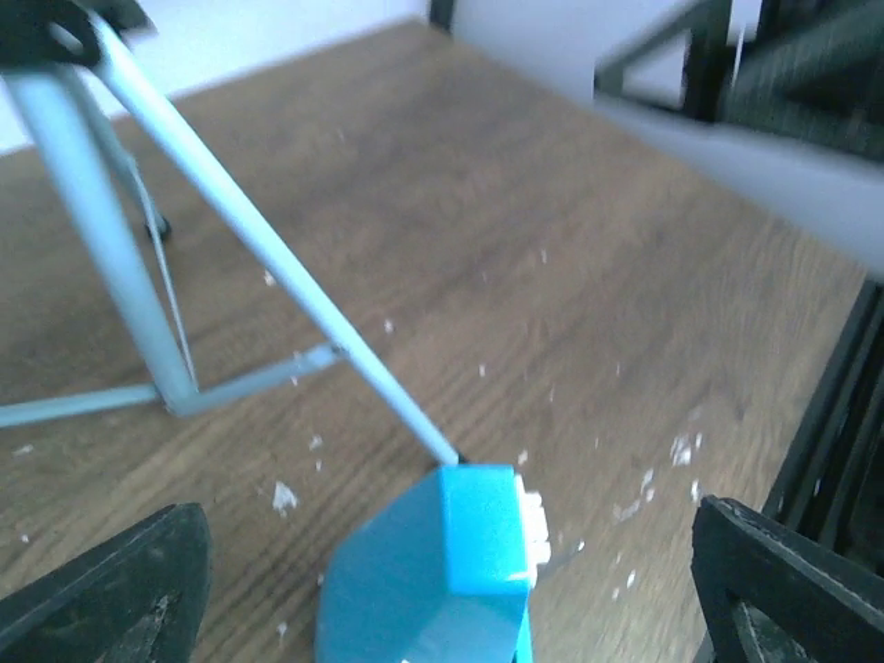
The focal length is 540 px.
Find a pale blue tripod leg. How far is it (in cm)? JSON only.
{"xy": [44, 102], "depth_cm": 18.1}
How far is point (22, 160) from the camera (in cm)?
50.3
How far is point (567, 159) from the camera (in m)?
0.641
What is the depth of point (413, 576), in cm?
17.2
